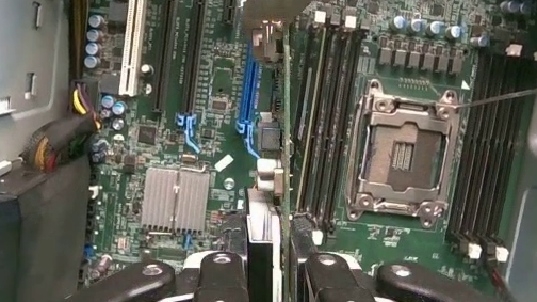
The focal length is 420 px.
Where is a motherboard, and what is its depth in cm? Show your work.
Pixel: (421, 31)
Endpoints: (96, 95), (528, 113)
Span in pixels = √((528 − 96)² + (113 − 95)²) = 432 px
Actual span ≈ 31.0 cm
Distance = focal length × actual span / span in pixels = 420 × 31.0 / 432 = 30.1 cm
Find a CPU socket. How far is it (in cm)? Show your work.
Pixel: (407, 137)
Endpoints: (396, 214), (410, 98)
Span in pixels = √((410 − 396)² + (214 − 98)²) = 117 px
Actual span ≈ 8.4 cm
Distance = focal length × actual span / span in pixels = 420 × 8.4 / 117 = 30.2 cm
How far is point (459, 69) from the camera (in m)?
0.29
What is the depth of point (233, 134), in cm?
29.5
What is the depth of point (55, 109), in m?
0.27
